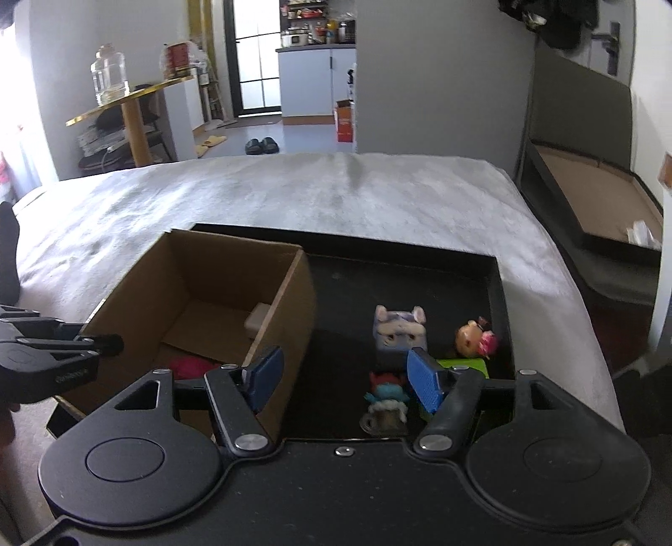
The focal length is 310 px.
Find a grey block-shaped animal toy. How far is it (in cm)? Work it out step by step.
Position in the image: (397, 330)
Endpoints: (400, 311), (400, 371)
Span in pixels = 371 − 311 = 60 px
Actual span ≈ 5.0 cm
Depth = focal length × actual span ÷ span in pixels = 310 × 5.0 ÷ 60 = 25.8 cm
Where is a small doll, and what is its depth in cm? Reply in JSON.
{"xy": [474, 342], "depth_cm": 24.1}
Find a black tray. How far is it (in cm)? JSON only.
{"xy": [456, 287], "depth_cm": 32.6}
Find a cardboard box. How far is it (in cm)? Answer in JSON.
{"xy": [187, 298], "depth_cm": 29.8}
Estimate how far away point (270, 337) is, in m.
0.184
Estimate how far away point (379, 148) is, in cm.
145.1
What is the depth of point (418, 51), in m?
1.108
